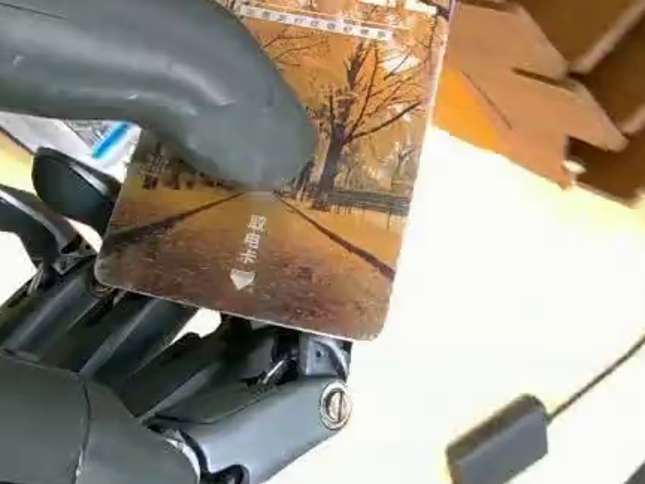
1. I want to know how far the point at 487,90 is from the camera. (in cm) No need to be exact. Format: JSON
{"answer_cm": 20}
2. How far away from the viewer does the point at 565,75 sit? (in cm) No need to be exact. Format: JSON
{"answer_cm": 17}
3. Distance of the point at 572,108 relative to the point at 597,135? (in cm) No need to be exact. Format: JSON
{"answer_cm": 1}
4. Find the depth of the point at 597,135. (in cm) No need to be exact. Format: JSON
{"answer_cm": 18}
